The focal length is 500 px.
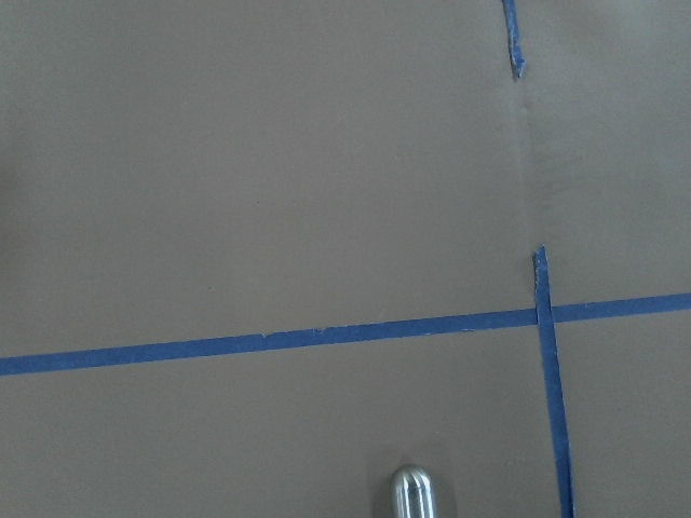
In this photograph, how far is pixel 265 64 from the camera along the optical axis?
0.308m

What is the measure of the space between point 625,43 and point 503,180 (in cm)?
12.2

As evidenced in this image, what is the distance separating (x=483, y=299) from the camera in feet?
0.983

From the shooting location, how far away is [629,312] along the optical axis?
303 millimetres

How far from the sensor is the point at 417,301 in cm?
29.8

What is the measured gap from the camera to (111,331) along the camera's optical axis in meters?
0.289

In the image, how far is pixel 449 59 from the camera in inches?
12.32

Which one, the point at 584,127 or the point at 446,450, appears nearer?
the point at 446,450

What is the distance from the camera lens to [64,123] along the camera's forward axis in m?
0.299

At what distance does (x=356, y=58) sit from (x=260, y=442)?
237mm

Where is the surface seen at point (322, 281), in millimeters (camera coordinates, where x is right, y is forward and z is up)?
(-14, 297, -11)

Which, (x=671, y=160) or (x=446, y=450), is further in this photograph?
(x=671, y=160)

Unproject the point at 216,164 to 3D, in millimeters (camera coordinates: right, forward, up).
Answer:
(-77, 301, 58)

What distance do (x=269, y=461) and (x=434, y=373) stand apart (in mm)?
107

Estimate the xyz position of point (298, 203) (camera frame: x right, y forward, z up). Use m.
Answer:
(-0.028, 0.300, 0.035)

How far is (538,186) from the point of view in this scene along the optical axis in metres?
0.308

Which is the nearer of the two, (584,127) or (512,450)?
(512,450)

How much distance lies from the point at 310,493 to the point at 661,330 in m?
0.230

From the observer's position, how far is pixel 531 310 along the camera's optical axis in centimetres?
30.0

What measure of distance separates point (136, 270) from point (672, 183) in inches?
12.99
